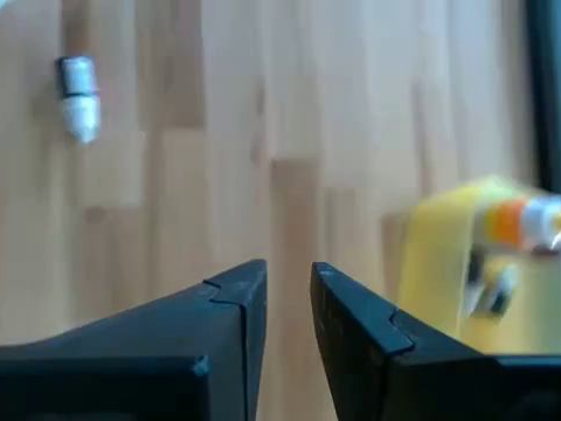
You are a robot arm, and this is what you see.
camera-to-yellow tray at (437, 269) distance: 27 cm
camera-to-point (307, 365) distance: 27 cm
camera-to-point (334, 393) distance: 9 cm
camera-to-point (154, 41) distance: 24 cm
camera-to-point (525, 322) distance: 36 cm
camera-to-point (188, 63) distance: 25 cm
